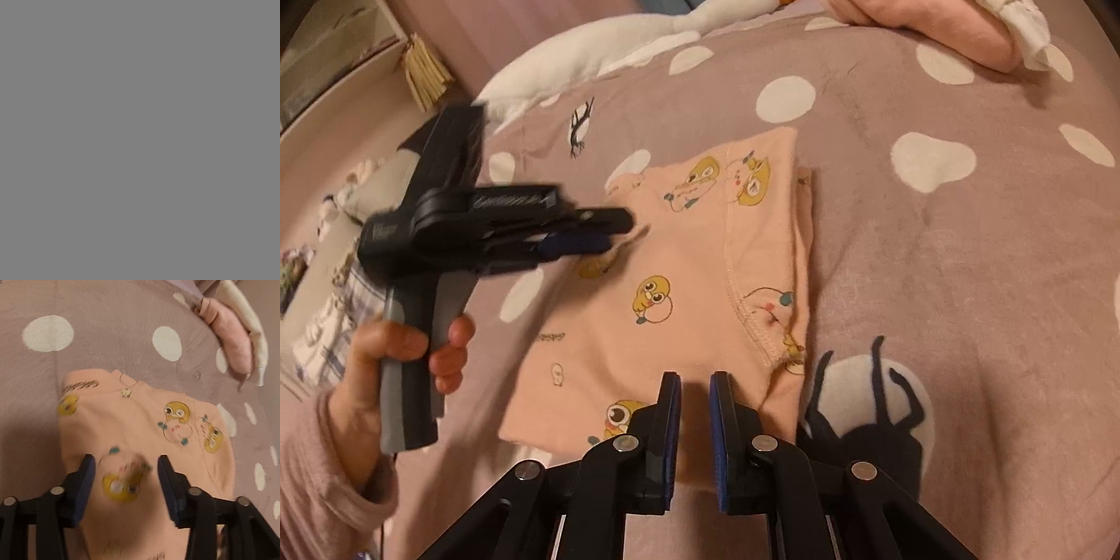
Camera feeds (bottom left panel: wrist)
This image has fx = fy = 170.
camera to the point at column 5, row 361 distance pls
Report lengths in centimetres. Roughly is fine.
12 centimetres
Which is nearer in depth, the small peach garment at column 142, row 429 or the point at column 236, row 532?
the point at column 236, row 532
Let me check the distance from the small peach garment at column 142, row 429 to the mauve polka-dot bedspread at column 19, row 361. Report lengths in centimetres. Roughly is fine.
15 centimetres
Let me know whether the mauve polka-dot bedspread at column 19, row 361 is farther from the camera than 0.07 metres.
yes
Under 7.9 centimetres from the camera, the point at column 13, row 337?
no
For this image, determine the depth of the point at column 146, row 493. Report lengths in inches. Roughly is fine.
5 inches
